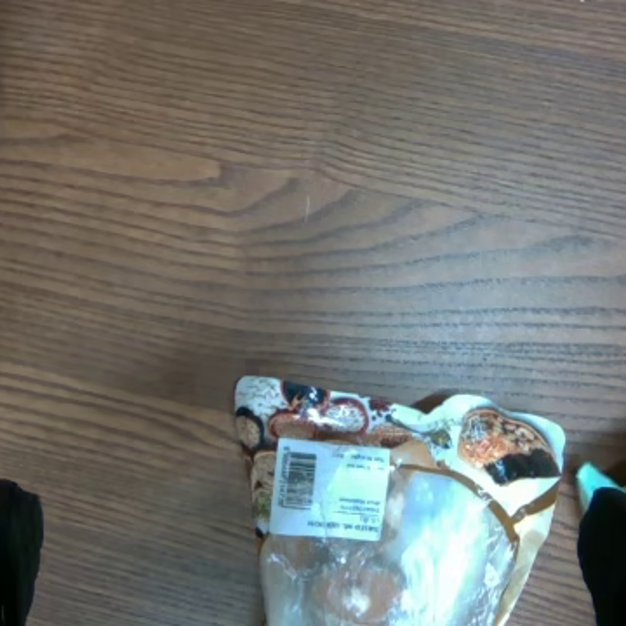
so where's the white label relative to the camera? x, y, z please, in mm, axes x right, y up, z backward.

[11, -69, -240]

